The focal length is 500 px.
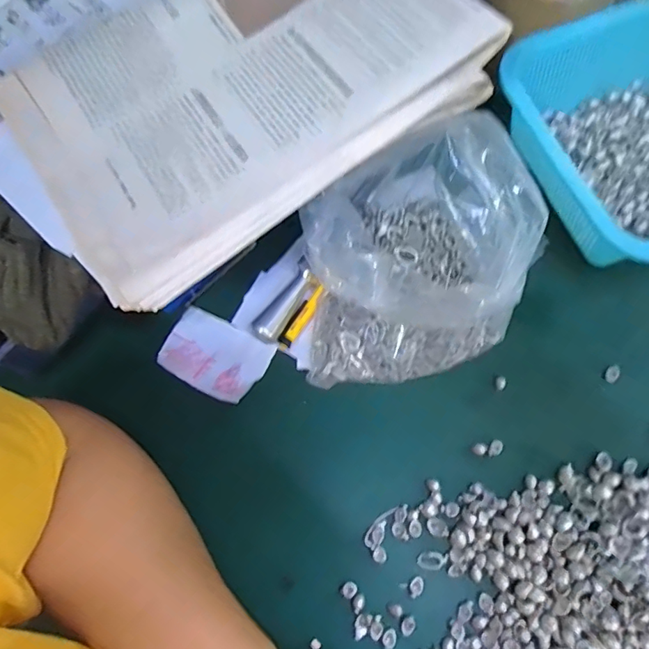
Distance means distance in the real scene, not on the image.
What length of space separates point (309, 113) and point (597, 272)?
0.810 feet

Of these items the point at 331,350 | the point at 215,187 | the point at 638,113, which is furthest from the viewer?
the point at 638,113

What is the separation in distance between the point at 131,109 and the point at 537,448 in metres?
0.354

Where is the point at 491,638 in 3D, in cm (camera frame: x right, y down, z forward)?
(10.1, 18.9, 30.1)

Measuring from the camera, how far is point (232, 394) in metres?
0.362

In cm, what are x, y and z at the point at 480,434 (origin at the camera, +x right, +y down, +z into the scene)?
(11.0, 7.8, 35.1)

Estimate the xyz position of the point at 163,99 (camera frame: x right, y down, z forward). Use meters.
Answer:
(-0.104, -0.146, 0.324)

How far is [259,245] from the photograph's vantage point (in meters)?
0.401

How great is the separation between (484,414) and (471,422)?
11mm

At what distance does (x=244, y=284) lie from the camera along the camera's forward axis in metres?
0.393

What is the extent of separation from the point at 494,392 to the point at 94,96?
1.107 feet

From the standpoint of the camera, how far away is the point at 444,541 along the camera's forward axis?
321mm

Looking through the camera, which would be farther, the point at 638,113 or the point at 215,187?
the point at 638,113

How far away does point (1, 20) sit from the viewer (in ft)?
1.202

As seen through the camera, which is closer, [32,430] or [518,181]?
[32,430]

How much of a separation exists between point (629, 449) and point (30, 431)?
1.205 feet

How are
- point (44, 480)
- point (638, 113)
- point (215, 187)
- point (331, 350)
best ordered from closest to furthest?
point (44, 480), point (215, 187), point (331, 350), point (638, 113)

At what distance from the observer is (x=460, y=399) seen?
14.24 inches

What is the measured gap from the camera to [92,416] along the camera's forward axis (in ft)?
1.026

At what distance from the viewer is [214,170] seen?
30.0cm

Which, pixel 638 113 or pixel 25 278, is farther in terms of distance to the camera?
pixel 638 113

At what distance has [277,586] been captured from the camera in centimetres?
31.7

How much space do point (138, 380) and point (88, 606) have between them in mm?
152
